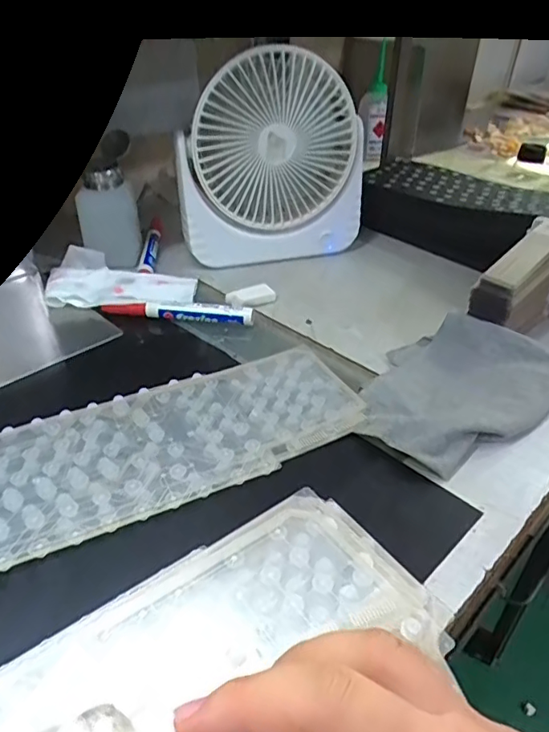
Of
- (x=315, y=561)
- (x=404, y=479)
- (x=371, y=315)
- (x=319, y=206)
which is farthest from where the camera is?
(x=319, y=206)

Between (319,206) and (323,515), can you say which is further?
(319,206)

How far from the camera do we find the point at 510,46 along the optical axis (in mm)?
1082

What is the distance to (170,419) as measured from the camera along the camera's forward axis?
0.38 meters

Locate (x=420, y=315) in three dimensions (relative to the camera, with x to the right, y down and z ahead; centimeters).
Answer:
(13.6, -4.7, 50.3)

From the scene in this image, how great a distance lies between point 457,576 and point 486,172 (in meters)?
0.95

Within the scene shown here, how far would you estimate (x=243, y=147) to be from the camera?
53.9cm

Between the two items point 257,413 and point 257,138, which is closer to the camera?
point 257,413

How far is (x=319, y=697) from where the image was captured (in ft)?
0.49

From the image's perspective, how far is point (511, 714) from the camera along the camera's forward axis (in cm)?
111.6

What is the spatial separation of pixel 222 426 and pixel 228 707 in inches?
9.14

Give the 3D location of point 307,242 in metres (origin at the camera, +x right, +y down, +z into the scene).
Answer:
(0.037, -0.136, 0.598)

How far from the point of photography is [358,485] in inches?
13.34

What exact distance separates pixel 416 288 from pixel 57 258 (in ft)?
1.25

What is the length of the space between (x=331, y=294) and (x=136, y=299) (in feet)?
0.62

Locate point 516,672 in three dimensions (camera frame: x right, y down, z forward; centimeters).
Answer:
(50.6, 64.0, 112.9)

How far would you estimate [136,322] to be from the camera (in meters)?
0.51

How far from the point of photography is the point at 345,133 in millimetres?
546

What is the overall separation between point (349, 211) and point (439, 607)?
0.43m

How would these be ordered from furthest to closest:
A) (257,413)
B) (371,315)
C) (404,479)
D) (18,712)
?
(371,315) > (257,413) > (404,479) > (18,712)

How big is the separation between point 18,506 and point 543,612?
1.17 meters

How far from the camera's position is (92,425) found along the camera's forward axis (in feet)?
1.24

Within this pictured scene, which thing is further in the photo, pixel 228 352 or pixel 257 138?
pixel 257 138
